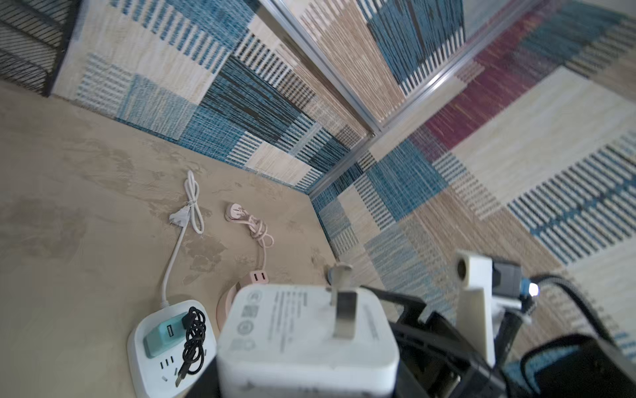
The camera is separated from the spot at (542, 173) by 54.5 centimeters.
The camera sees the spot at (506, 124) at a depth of 61.0 centimeters.
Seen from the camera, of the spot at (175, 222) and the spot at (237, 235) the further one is the spot at (237, 235).
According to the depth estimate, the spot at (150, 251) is 37.3 centimeters from the camera.
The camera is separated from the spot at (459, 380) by 16.5 centimeters.
